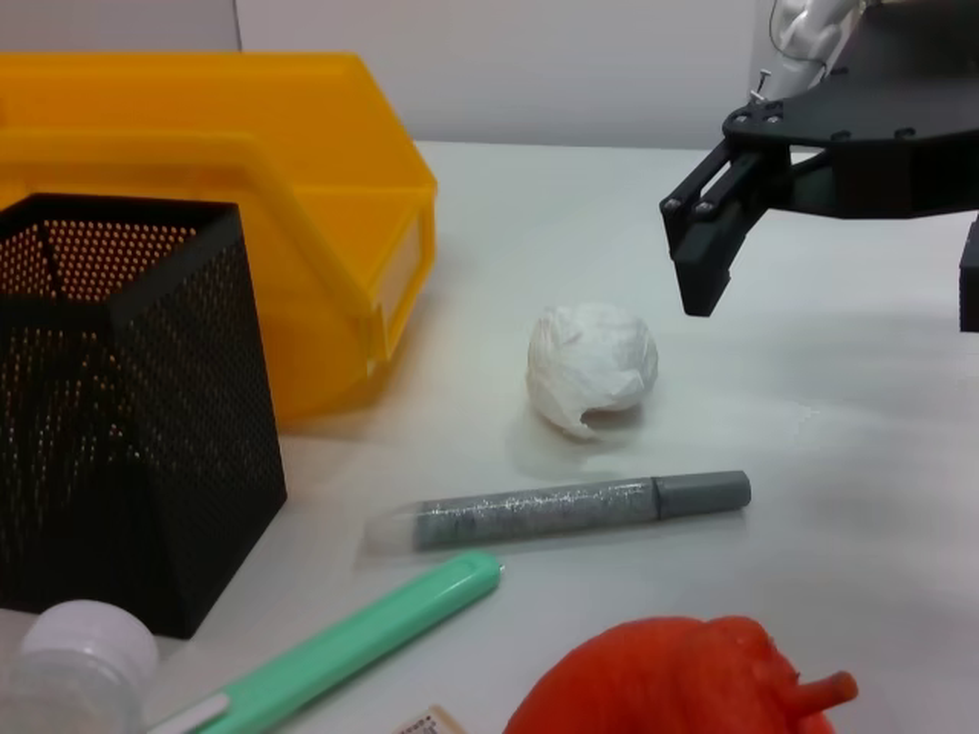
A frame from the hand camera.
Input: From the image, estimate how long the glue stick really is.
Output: Approximately 12.9 centimetres
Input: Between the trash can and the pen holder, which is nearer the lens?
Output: The pen holder
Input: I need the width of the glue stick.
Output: Approximately 1.6 centimetres
